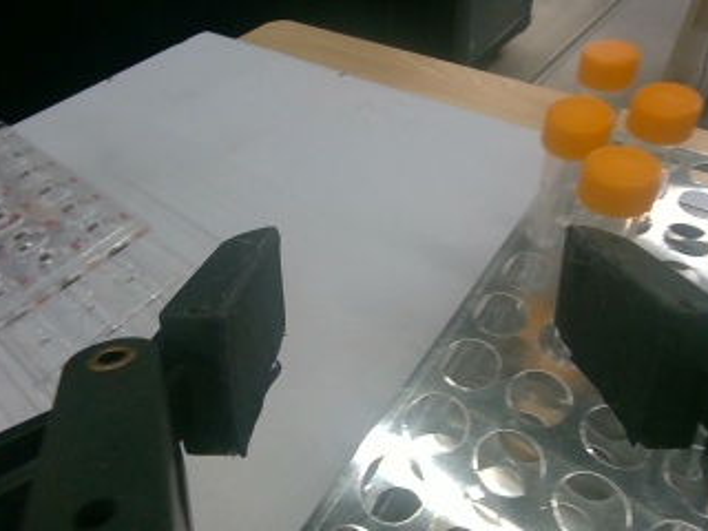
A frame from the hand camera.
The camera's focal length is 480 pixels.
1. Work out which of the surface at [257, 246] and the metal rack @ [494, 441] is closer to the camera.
The surface at [257, 246].
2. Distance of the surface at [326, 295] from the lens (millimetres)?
278 millimetres.
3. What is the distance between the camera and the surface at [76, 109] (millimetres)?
458 millimetres.
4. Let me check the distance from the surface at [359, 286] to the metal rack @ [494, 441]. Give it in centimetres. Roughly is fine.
15 centimetres.
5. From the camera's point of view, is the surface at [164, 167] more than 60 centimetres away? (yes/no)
No.
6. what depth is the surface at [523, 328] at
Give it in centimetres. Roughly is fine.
16 centimetres.
